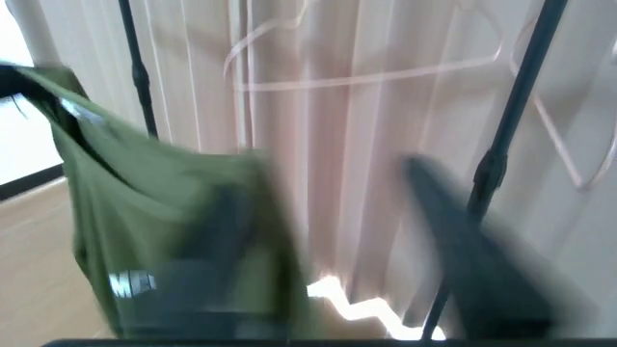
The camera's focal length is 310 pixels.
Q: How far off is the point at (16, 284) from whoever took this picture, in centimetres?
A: 110.5 cm
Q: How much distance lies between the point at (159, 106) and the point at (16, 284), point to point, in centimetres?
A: 84.0 cm
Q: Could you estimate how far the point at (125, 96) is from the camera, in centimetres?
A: 104.9 cm
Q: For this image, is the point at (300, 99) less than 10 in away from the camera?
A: nope
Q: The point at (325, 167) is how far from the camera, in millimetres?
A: 872 mm
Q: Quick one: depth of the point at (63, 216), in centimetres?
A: 138.9 cm
